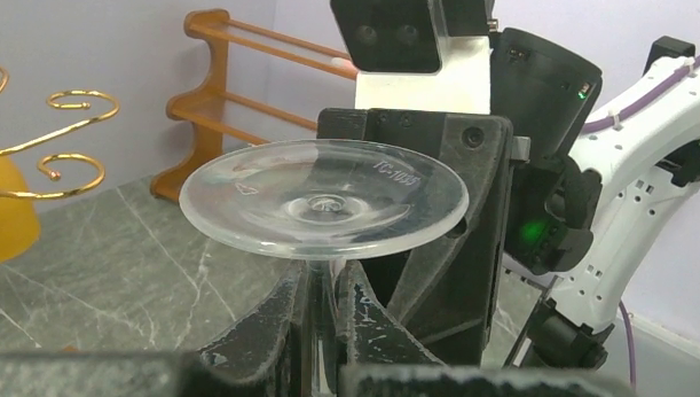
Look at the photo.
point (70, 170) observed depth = 31.4 inches.
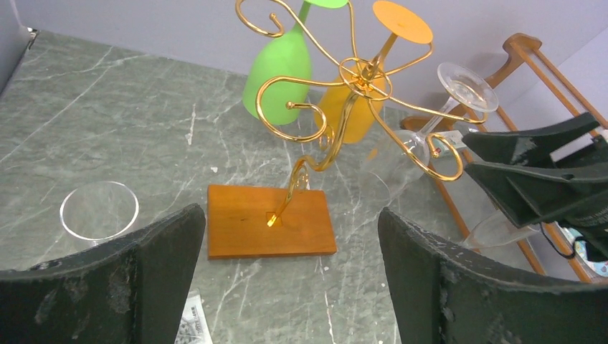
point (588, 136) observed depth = 12.6 inches.
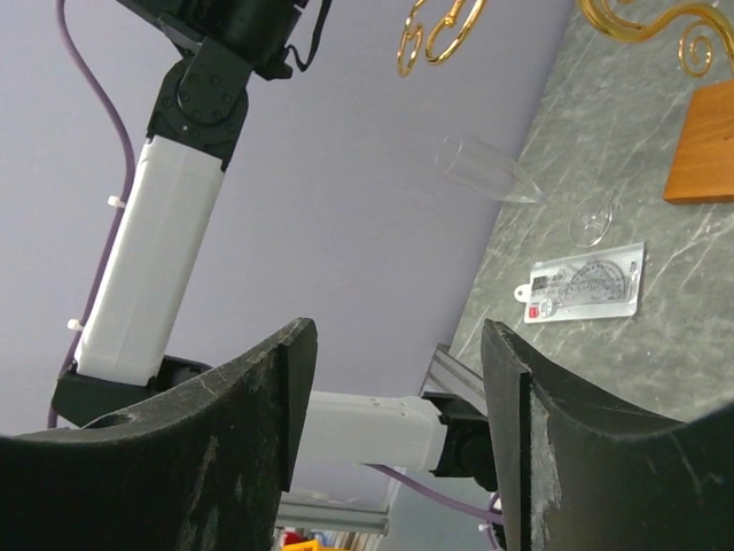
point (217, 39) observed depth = 14.1 inches.
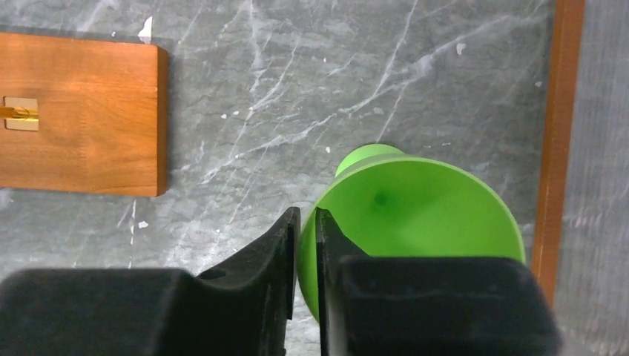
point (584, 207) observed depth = 11.4 inches.
